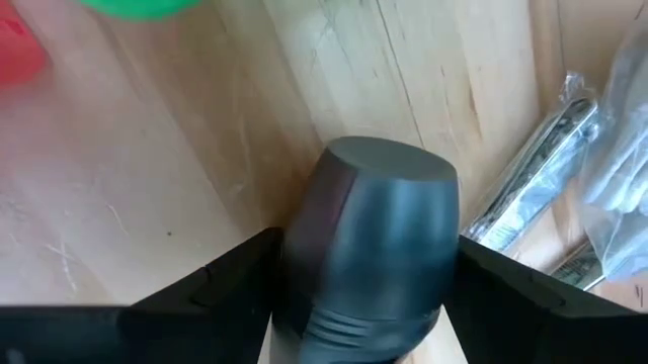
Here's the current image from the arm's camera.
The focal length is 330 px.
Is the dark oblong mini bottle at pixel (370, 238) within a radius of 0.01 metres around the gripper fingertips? nope
